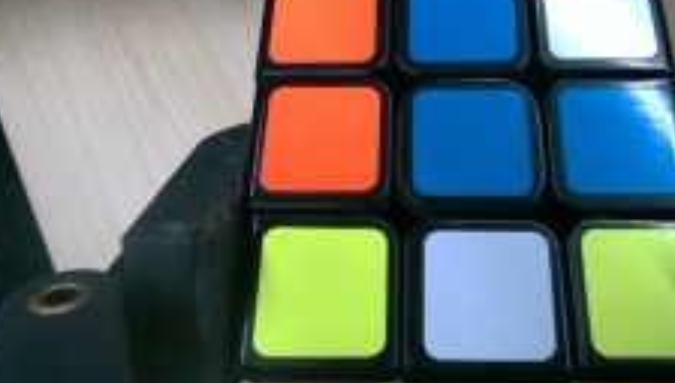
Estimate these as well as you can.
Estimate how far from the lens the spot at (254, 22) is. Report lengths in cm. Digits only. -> 34.2
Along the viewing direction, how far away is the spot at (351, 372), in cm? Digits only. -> 6.8
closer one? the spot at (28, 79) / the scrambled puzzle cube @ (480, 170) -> scrambled puzzle cube @ (480, 170)
